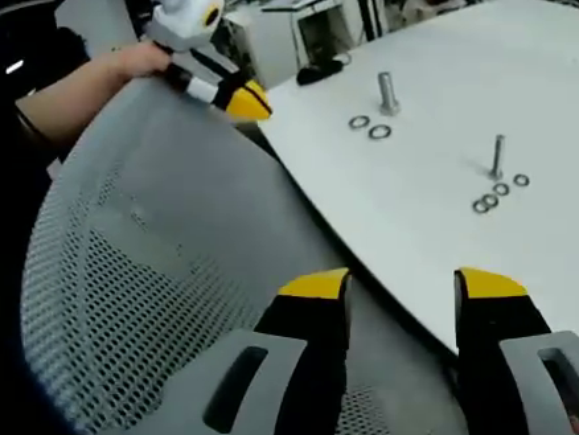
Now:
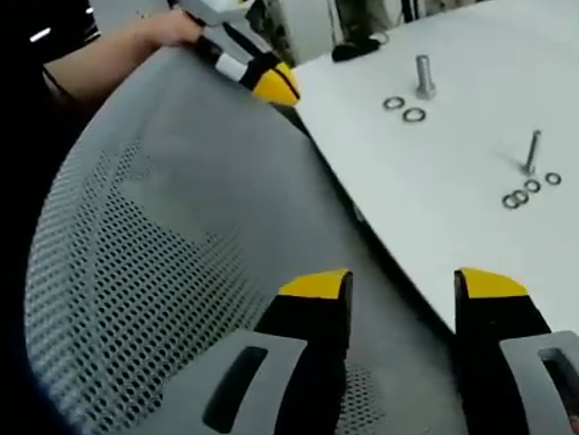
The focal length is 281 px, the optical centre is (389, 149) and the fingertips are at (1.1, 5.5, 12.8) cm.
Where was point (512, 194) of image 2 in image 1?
[482, 199]
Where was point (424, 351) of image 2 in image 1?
[418, 362]
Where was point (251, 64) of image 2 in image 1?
[222, 84]
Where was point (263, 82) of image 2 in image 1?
[235, 101]
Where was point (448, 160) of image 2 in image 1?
[416, 173]
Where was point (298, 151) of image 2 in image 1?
[270, 177]
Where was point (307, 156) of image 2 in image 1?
[280, 182]
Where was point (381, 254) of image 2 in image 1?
[362, 273]
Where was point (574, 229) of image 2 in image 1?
[547, 227]
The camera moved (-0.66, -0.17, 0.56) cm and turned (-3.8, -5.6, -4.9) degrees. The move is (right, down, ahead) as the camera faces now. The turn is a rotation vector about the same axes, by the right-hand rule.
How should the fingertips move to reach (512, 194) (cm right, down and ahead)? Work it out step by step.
In image 1: (482, 199)
Lens distortion: small
Corrected for the turn = (482, 199) rotated by (3.8, 5.6, 4.9) degrees = (508, 191)
Parallax in x = 508 - 512 = -4 px, too small to triangulate
Estimated depth ≈ 28.0 cm
Right of the camera ≈ 13.3 cm
Down from the camera ≈ 4.9 cm
Offset = (right, down, depth) - fingertips = (13.3, 4.9, 28.0) - (1.1, 5.5, 12.8) = (12.2, -0.6, 15.2) cm
Between the fingers? no
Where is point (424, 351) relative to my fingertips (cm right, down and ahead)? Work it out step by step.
In image 1: (418, 362)
Lens distortion: too large to triangulate
Estimated depth ≈ 18.4 cm
Right of the camera ≈ 2.9 cm
Down from the camera ≈ 16.5 cm
Offset = (right, down, depth) - fingertips = (2.9, 16.5, 18.4) - (1.1, 5.5, 12.8) = (1.8, 11.0, 5.6) cm
Between the fingers? no
